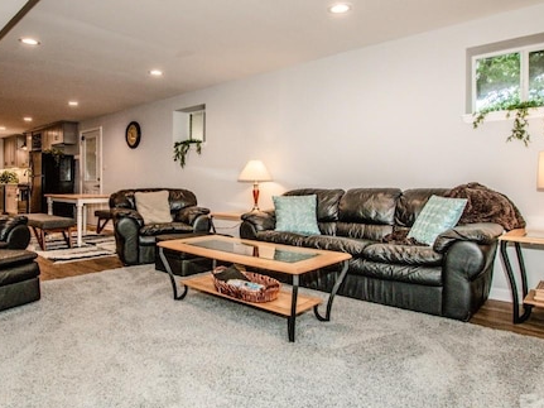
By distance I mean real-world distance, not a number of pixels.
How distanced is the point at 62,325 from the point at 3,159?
1120 centimetres

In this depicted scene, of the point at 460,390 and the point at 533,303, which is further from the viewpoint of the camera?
the point at 533,303

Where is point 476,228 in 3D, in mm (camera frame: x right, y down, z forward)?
(1452, 170, 2949)

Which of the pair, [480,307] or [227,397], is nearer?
[227,397]

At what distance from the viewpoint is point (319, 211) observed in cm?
426

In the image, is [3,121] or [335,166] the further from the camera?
[3,121]

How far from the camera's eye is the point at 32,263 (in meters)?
3.06

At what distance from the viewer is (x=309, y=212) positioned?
13.7 ft

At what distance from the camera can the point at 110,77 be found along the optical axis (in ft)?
17.1

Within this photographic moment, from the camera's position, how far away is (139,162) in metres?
7.17

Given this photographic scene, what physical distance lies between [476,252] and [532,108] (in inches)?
56.9

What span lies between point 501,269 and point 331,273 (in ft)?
4.83

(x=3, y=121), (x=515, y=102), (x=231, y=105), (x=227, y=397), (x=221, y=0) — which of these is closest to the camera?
(x=227, y=397)

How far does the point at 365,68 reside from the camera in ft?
14.0

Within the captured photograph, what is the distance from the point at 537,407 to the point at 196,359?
5.33 ft

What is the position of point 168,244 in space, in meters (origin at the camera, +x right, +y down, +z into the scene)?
(-0.88, 0.34, 3.32)

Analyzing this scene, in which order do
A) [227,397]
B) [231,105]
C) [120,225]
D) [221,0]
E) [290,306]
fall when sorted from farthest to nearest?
[231,105] > [120,225] > [221,0] > [290,306] > [227,397]

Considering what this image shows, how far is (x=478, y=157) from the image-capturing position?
364cm

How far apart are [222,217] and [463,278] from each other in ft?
10.1

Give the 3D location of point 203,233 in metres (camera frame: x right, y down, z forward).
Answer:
(-0.84, 0.35, 4.82)

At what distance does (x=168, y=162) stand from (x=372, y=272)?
4428 millimetres

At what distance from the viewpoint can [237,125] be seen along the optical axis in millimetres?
5497

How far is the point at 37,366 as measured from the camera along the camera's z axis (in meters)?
2.05
